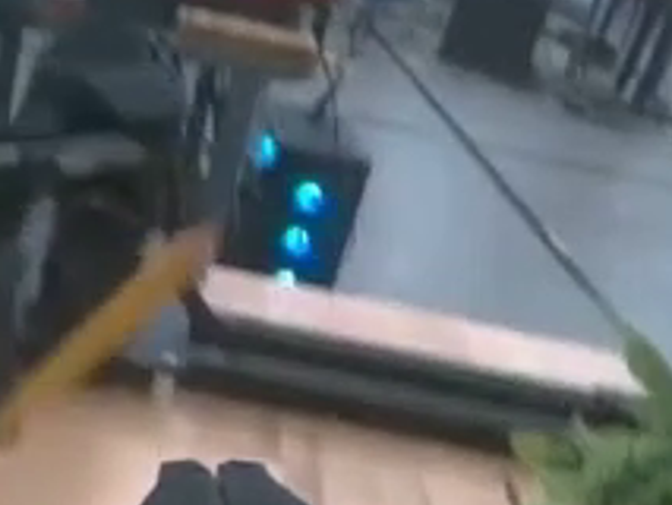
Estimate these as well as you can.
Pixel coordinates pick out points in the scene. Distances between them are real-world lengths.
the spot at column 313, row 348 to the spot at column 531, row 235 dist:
12 feet
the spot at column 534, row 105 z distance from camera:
19 feet
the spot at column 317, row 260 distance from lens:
9 feet
